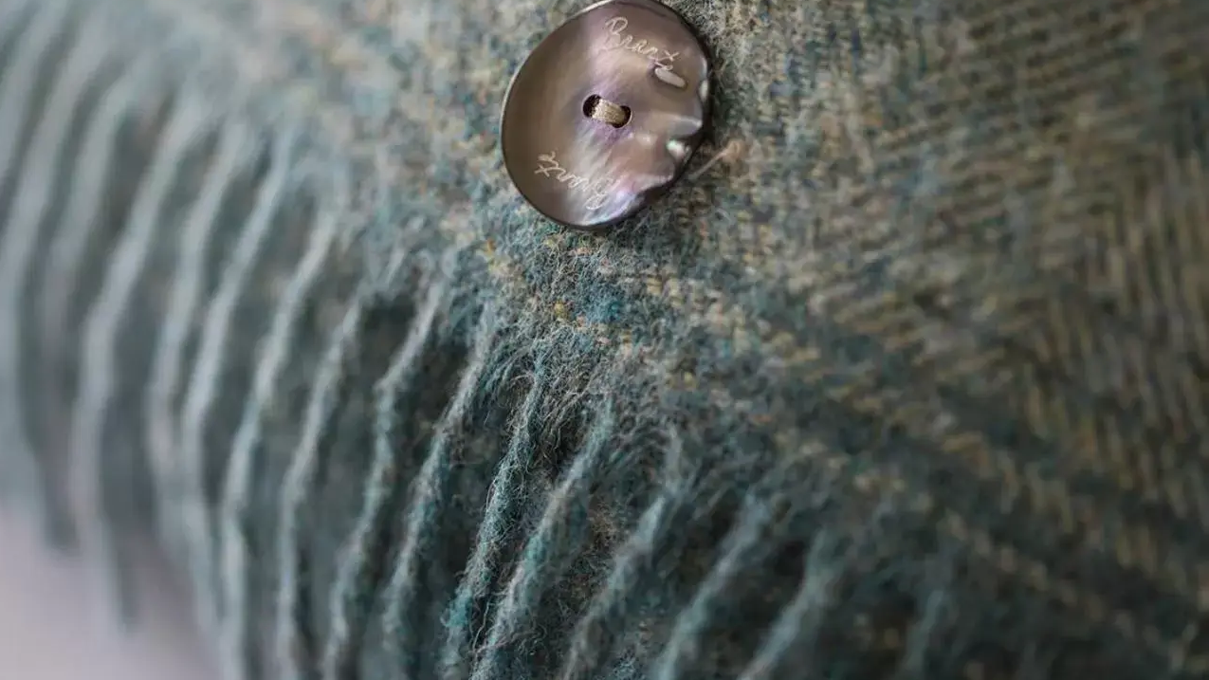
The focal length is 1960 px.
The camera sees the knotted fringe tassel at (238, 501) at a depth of twenty-one centimetres.
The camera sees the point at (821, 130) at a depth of seventeen centimetres.
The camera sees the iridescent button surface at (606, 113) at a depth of eighteen centimetres.
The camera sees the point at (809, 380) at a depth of seventeen centimetres.
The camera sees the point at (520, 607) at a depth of eighteen centimetres.
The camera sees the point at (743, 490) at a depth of seventeen centimetres.
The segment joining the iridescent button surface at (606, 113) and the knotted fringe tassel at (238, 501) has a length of six centimetres.
